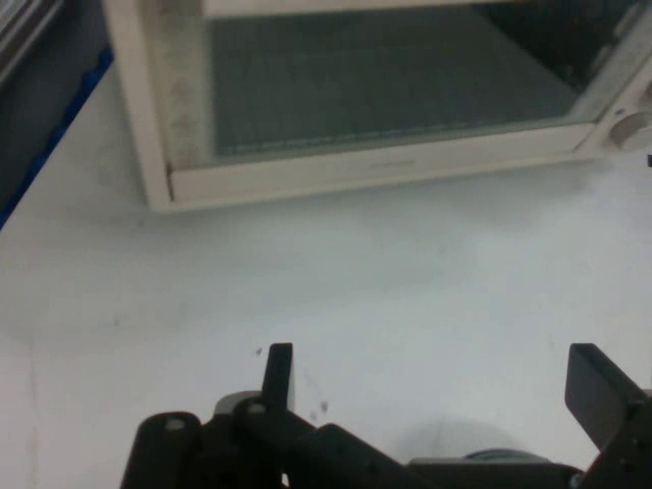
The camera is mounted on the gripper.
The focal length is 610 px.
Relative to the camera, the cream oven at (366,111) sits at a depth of 53.3 centimetres.
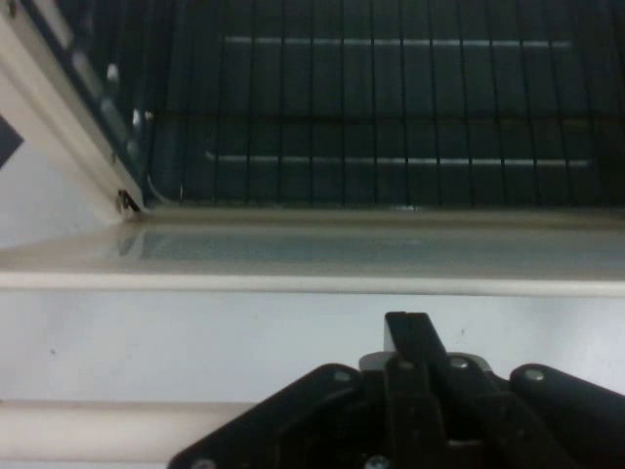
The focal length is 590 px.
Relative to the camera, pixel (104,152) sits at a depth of 34.3 centimetres.
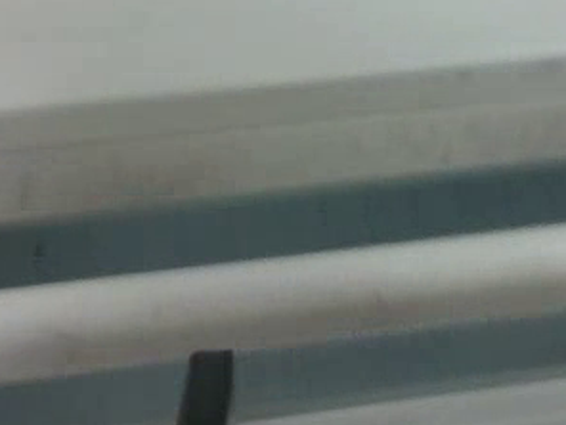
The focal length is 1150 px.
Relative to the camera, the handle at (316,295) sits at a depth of 28.2 centimetres.
